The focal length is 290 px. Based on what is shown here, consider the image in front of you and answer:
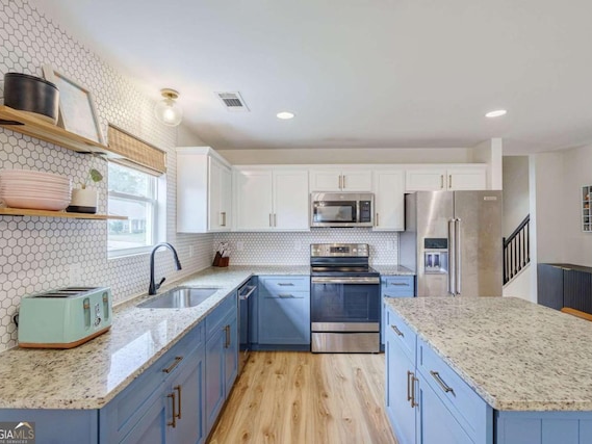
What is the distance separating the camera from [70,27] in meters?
1.57

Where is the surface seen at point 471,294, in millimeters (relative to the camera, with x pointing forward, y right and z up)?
(3033, 1891, -781)

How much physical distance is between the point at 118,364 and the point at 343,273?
246cm

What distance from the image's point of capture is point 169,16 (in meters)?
1.45

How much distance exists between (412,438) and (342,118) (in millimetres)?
2527

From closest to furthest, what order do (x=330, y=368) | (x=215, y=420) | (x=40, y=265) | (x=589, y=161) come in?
(x=40, y=265) < (x=215, y=420) < (x=330, y=368) < (x=589, y=161)

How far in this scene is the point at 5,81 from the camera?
3.83 feet

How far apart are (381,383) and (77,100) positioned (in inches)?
122

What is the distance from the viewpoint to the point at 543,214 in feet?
13.4

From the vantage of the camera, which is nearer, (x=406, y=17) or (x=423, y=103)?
(x=406, y=17)

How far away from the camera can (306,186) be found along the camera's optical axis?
3.60 meters

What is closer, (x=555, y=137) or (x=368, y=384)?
(x=368, y=384)

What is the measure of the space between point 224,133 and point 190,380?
257 cm

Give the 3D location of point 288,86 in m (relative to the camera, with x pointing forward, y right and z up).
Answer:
(2.18, -0.05, 1.03)

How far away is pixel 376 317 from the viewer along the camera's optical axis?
10.6ft

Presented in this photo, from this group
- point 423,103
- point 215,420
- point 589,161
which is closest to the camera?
point 215,420

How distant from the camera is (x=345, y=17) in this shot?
1.45 metres

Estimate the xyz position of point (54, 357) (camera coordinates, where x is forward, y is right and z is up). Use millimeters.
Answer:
(1190, -981, -551)

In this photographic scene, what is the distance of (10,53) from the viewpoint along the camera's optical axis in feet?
4.28

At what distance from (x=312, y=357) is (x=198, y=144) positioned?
2.80 m

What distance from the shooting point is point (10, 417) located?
36.2 inches

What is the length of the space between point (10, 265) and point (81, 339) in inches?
17.7

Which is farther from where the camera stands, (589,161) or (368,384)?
(589,161)
